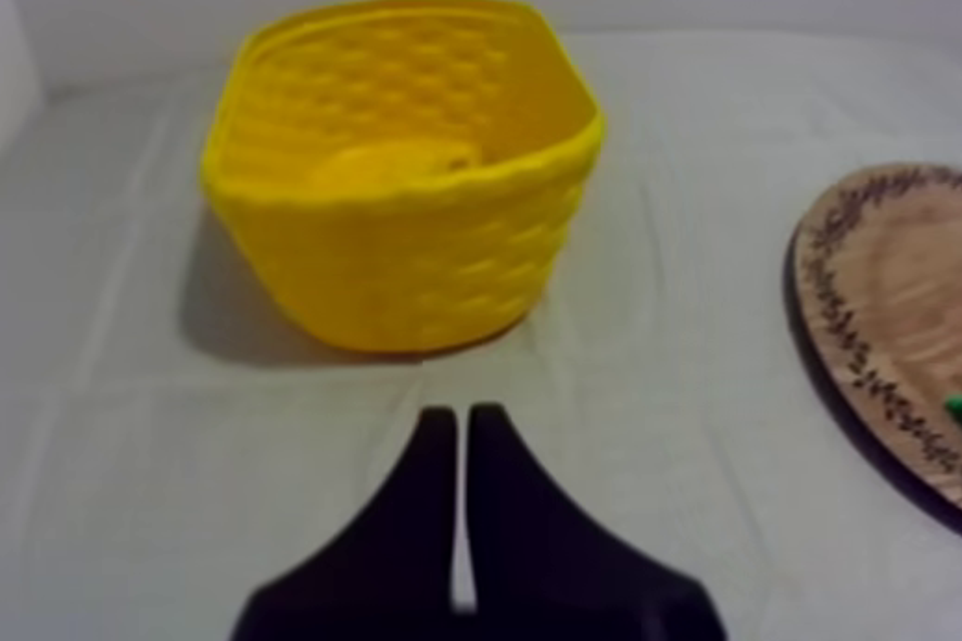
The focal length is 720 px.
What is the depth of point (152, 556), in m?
0.298
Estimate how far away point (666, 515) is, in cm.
30.2
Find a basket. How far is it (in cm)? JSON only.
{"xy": [403, 252], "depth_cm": 31.5}
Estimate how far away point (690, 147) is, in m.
0.524
